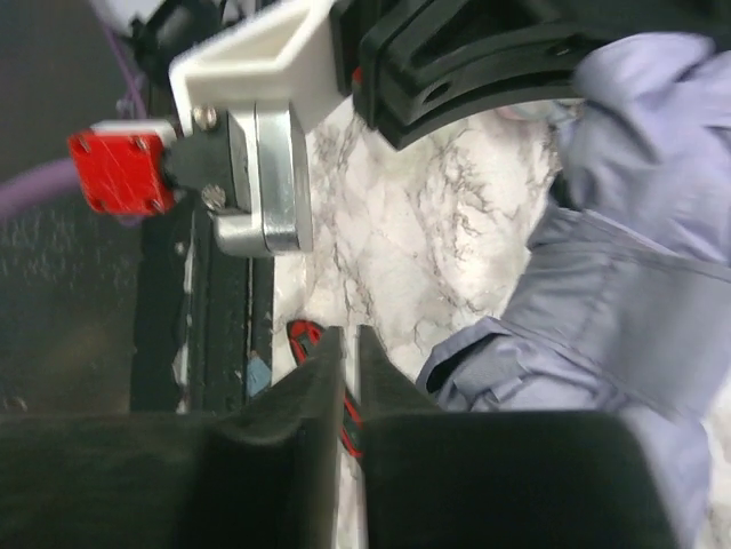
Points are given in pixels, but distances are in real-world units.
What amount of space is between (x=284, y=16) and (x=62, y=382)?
52.0cm

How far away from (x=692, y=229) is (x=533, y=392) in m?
0.048

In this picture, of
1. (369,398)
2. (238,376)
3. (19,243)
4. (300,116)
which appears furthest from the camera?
(19,243)

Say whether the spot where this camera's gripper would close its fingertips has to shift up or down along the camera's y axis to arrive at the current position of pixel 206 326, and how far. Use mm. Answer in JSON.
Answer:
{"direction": "down", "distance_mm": 33}

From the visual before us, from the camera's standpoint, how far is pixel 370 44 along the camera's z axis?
9.9 centimetres

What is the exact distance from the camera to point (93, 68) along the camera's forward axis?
0.558 m

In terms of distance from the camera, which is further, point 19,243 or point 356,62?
point 19,243

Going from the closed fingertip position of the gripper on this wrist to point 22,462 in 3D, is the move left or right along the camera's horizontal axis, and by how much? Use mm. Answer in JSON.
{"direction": "left", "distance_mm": 19}

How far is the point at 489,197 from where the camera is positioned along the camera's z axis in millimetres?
467

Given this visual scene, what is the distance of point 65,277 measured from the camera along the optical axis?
50.5cm

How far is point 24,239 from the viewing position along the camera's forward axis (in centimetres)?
52.2

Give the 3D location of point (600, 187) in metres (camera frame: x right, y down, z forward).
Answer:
(0.052, -0.020, 0.100)

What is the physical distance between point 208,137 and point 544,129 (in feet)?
1.470

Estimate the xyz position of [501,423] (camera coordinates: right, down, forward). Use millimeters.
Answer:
(10, 11, 34)

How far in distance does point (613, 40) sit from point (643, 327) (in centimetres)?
6.8

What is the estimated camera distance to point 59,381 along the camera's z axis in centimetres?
48.1

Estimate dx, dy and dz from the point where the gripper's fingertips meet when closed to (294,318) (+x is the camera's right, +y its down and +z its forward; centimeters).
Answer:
(-7.1, 2.3, 31.7)

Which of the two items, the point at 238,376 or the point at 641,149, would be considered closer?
the point at 641,149

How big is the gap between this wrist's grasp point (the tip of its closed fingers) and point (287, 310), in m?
0.330

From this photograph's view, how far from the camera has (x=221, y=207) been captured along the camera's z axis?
0.356ft

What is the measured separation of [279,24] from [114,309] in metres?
0.475

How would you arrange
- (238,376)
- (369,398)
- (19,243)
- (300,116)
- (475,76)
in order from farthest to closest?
1. (19,243)
2. (238,376)
3. (300,116)
4. (475,76)
5. (369,398)

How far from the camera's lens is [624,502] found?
0.099 ft

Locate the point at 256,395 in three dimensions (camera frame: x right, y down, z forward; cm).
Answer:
(-11.6, 12.2, 46.1)

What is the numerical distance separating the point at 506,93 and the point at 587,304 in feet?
0.224

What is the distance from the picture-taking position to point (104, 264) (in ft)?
1.649

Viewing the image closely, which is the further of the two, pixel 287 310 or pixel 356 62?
pixel 287 310
